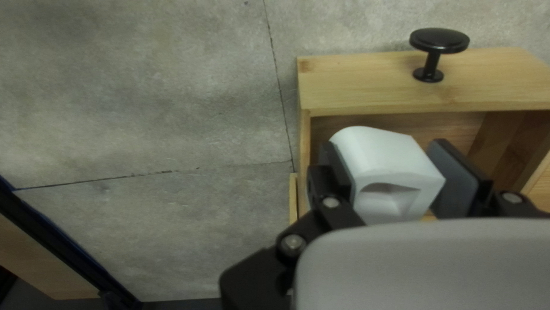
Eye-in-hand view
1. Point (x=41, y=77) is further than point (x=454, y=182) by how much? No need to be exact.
Something like 115 millimetres.
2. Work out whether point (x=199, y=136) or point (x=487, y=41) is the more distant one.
It's point (x=199, y=136).
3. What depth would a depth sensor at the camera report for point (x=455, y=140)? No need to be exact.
About 264 millimetres from the camera.
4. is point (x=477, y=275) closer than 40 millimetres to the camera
no
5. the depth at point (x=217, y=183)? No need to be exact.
Point (x=217, y=183) sits about 340 millimetres away.
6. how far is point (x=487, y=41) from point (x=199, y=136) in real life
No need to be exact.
Straight line: 240 millimetres.
